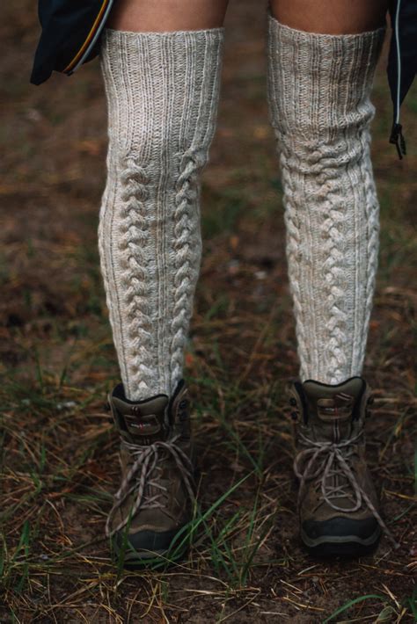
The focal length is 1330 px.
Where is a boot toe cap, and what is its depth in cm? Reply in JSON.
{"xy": [341, 533], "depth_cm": 162.3}
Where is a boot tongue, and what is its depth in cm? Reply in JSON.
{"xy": [331, 402], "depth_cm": 163.8}
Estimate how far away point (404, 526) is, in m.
1.692
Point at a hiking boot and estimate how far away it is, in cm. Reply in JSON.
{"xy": [151, 475], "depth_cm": 165.0}
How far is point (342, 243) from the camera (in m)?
1.616
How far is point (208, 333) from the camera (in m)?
2.183
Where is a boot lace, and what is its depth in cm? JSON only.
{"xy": [329, 473], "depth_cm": 165.9}
